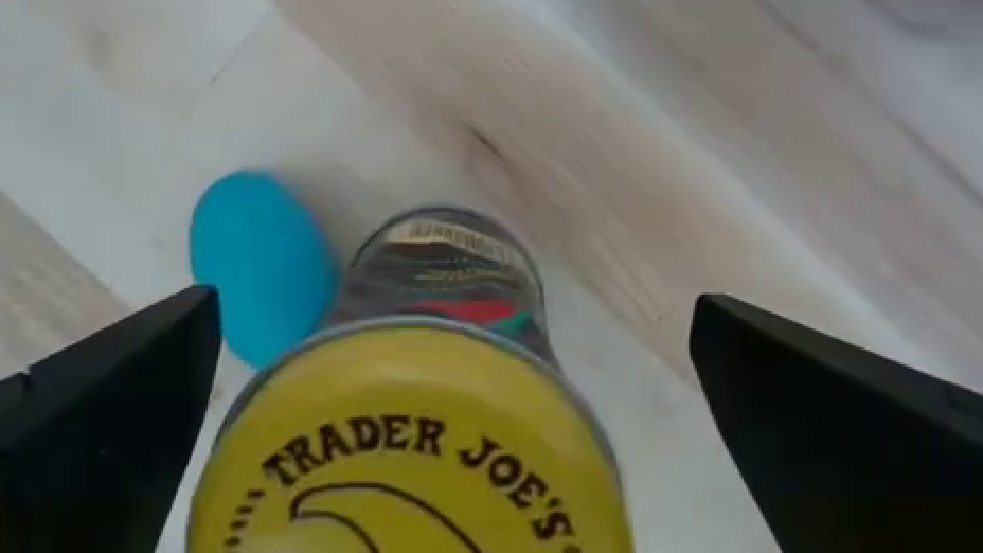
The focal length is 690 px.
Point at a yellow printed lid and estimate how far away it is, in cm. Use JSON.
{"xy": [412, 462], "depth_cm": 6.3}
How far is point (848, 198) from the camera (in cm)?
16.2
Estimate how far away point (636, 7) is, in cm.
16.1
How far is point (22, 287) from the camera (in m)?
0.190
